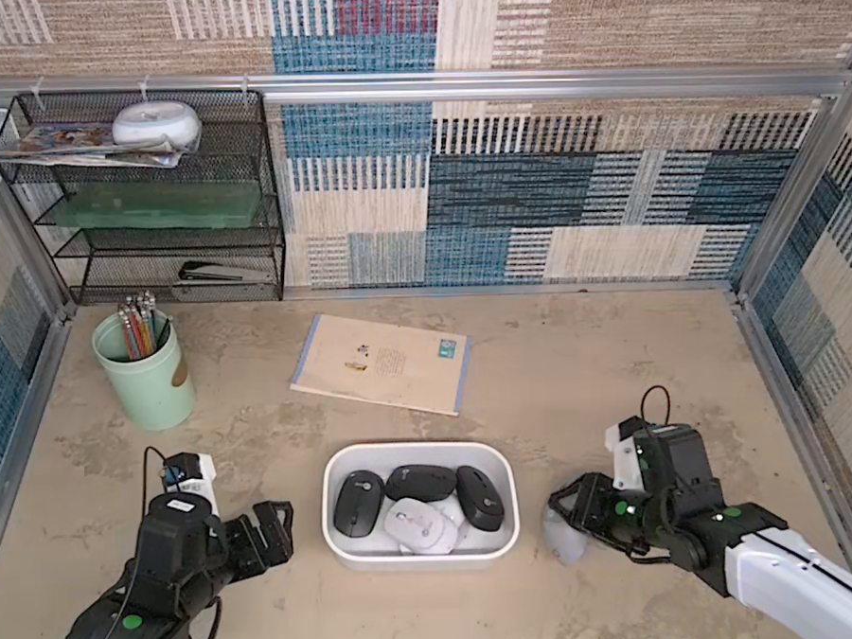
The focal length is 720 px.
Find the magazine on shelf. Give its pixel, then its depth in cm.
(79, 144), 93.4 cm
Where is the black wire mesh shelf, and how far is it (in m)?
(205, 226), 0.949 m
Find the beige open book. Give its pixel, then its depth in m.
(344, 358), 1.129 m
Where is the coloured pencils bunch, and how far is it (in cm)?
(143, 328), 97.5 cm
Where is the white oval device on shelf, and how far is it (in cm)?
(177, 124), 89.6 cm
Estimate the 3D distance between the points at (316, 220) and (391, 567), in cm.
56.2
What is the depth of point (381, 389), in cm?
109.7
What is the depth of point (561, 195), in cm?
113.6
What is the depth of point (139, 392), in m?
1.01
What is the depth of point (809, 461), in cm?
104.3
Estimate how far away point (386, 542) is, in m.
0.93
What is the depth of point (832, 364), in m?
1.05
